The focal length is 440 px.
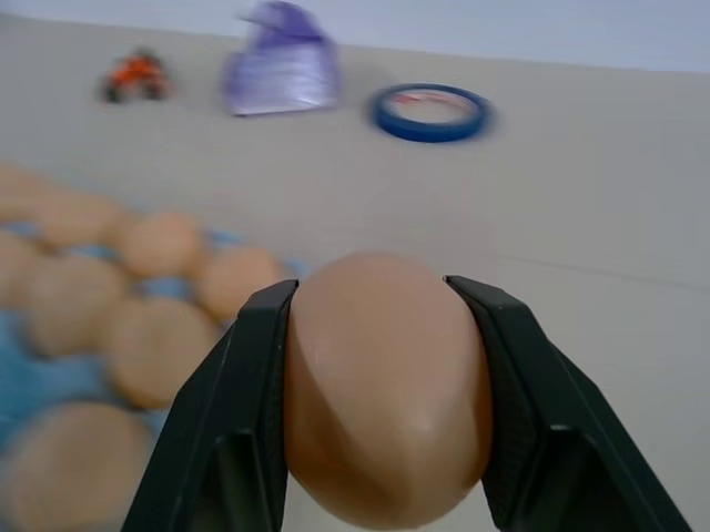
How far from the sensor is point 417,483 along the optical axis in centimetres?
6.3

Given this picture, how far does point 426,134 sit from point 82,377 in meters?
0.299

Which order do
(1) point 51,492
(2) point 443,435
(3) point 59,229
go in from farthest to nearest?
1. (3) point 59,229
2. (1) point 51,492
3. (2) point 443,435

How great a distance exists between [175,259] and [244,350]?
15.4 cm

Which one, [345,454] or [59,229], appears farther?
[59,229]

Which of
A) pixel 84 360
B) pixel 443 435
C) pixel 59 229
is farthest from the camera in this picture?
pixel 59 229

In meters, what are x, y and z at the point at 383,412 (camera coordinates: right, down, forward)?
(0.005, 0.022, 0.064)

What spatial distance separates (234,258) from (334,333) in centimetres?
13.8

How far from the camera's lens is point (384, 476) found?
0.064m

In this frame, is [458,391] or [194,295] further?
[194,295]

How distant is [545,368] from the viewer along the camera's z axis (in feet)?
0.209

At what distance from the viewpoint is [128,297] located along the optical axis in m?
0.187

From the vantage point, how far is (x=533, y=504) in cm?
6.2

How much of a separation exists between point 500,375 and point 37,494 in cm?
14.4

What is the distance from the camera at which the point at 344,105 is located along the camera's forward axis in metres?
0.420

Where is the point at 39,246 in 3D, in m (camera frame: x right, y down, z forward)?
(-0.147, -0.008, 0.205)

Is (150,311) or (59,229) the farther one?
(59,229)

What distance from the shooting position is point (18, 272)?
0.193 meters

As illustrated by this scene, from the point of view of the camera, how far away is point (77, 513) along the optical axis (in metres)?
0.131

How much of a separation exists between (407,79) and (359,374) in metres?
0.449

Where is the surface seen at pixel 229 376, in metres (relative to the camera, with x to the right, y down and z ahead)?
(-0.018, 0.016, 0.063)

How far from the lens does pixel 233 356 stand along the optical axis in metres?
0.067

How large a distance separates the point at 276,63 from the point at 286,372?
399 mm
